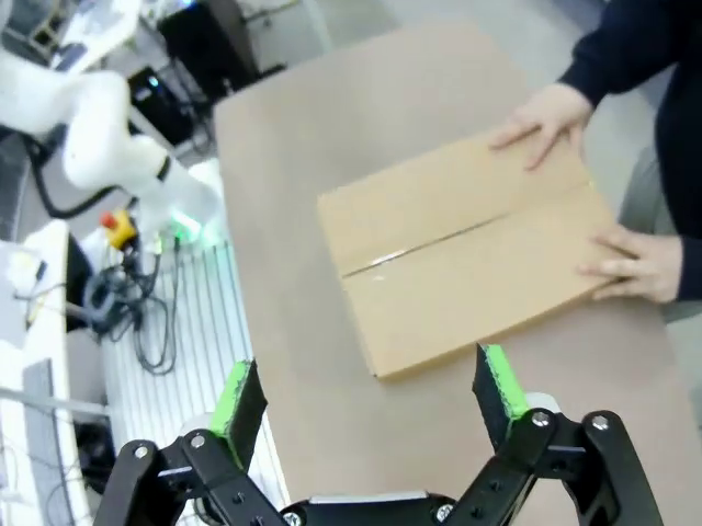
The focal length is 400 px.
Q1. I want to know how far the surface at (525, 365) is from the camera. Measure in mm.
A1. ~470 millimetres

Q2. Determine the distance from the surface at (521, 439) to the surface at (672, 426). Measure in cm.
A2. ~49.8 centimetres

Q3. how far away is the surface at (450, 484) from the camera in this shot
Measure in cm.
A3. ~43.9 centimetres

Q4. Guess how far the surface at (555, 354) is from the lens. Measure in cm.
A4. ~46.1 centimetres

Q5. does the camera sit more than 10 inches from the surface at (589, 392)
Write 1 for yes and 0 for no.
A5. 1

